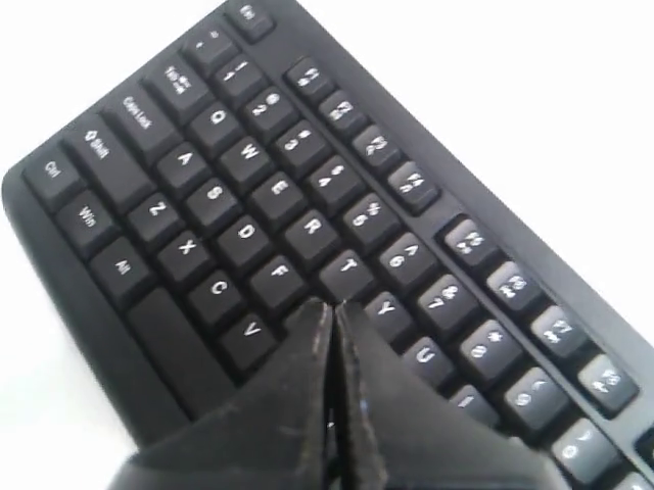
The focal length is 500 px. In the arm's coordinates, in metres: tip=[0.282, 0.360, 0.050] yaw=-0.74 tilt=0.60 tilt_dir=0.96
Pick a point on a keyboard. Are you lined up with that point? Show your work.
Keyboard: at (248, 179)
Spot straight below the gripper: (340, 361)
Gap right in the image ~ -0.034 m
Gap up in the image ~ 0.062 m
Image right, in the arm's axes = (cos(yaw), sin(yaw)) = (cos(-0.74), sin(-0.74)) = (0.738, -0.674)
Image up, in the arm's axes = (-sin(yaw), cos(yaw)) = (0.674, 0.738)
Move = gap right * image right + gap up * image up = -0.034 * (0.738, -0.674) + 0.062 * (0.674, 0.738) = (0.017, 0.069) m
Goal = tip + move = (0.282, 0.360) + (0.017, 0.069) = (0.299, 0.429) m
Distance to move = sqrt(0.017**2 + 0.069**2) = 0.071 m
Lined up (within 0.02 m)? 0.071 >= 0.02, so no
